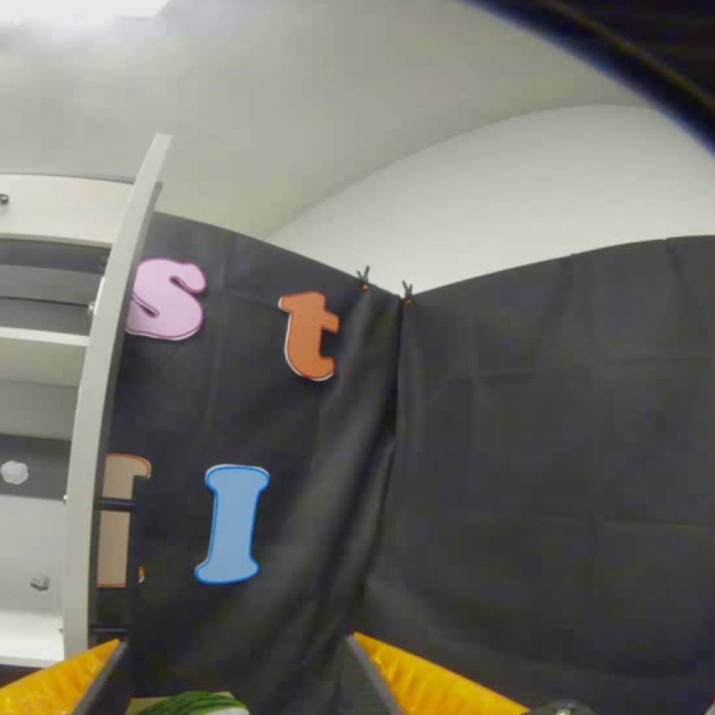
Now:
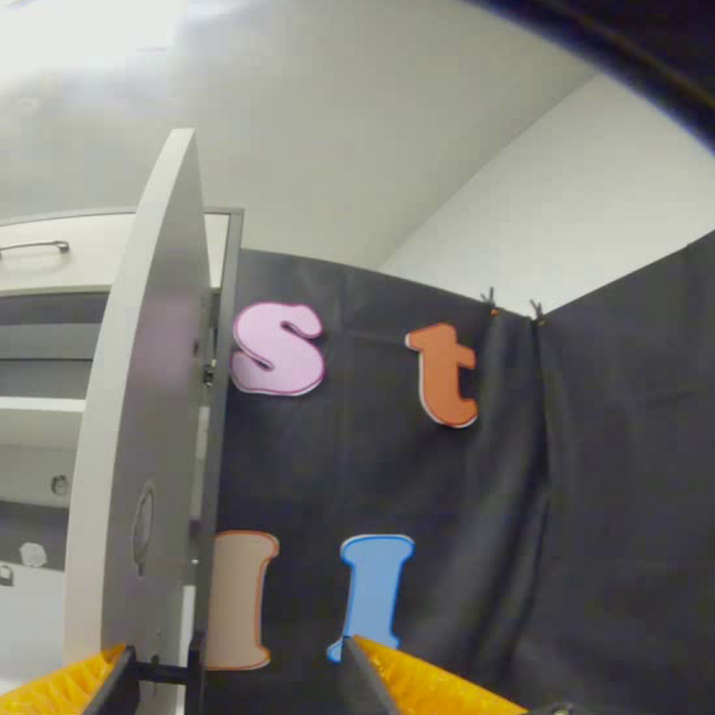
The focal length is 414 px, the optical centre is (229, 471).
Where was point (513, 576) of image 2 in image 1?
[360, 514]
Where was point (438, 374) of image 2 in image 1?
[303, 334]
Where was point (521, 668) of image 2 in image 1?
[373, 601]
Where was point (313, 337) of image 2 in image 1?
[196, 292]
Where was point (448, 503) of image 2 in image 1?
[302, 444]
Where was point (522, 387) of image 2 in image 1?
[379, 353]
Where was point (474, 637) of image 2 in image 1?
[327, 568]
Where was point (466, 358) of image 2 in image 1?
[331, 323]
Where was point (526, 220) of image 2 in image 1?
[423, 212]
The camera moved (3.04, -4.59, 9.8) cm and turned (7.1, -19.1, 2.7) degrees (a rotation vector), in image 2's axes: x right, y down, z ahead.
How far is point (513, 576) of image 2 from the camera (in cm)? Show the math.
In image 1: (360, 514)
Lens distortion: too large to triangulate
Depth by eye ≈ 74.7 cm
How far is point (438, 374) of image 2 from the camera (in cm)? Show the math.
In image 1: (303, 334)
Lens distortion: too large to triangulate
Depth by eye ≈ 80.9 cm
